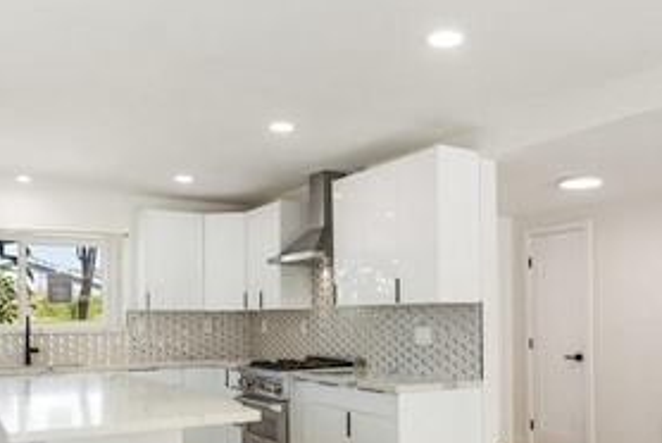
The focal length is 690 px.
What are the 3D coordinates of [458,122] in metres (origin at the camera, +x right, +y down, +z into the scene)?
(0.74, -0.55, 4.09)

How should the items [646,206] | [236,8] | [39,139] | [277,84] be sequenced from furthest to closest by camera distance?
[646,206] → [39,139] → [277,84] → [236,8]

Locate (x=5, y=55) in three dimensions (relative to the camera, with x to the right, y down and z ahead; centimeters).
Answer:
(-139, -68, 316)

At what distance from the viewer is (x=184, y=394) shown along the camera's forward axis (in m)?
3.81

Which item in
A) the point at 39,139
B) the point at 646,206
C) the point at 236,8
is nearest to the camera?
the point at 236,8

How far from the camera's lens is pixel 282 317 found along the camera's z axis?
256 inches

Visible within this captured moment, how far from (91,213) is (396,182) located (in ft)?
10.5

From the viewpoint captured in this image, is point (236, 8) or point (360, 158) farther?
point (360, 158)

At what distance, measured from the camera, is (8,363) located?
5.70 metres

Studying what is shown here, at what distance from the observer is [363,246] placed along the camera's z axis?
4.48m

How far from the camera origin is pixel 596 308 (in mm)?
5748

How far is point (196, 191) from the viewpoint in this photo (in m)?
6.29

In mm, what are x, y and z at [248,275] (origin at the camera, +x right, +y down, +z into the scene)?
(-727, 504, 6141)

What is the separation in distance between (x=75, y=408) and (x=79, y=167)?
2531mm

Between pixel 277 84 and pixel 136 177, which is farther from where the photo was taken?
pixel 136 177

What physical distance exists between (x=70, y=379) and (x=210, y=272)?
1.80 metres

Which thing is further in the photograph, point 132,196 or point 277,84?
point 132,196

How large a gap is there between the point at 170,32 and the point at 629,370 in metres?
4.41

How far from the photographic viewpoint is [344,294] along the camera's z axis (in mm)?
4654

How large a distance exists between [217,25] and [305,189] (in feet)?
10.2

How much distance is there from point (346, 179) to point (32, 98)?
193 centimetres

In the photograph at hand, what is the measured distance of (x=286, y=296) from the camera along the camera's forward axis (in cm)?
577

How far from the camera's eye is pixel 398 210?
4.20 m
